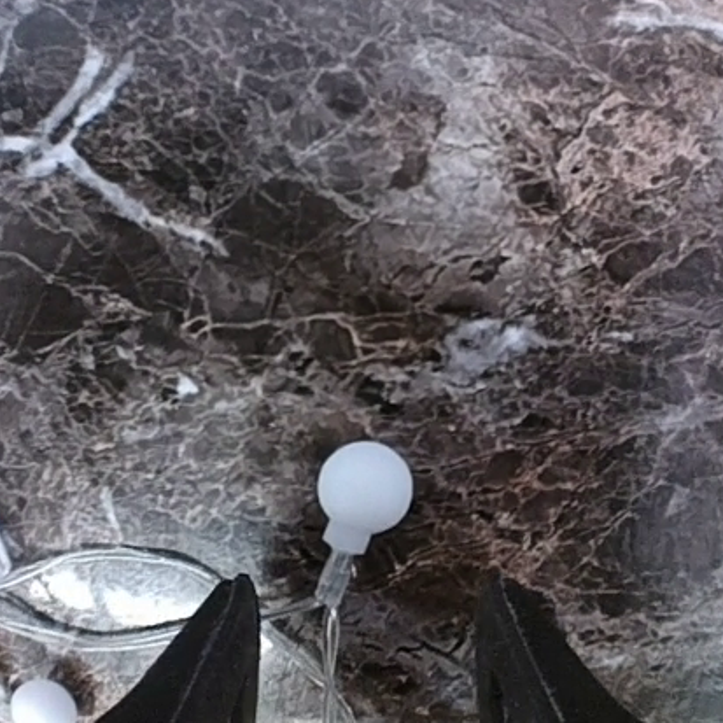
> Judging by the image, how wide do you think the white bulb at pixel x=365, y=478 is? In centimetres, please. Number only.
1.6
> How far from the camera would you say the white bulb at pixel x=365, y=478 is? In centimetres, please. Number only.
9.9
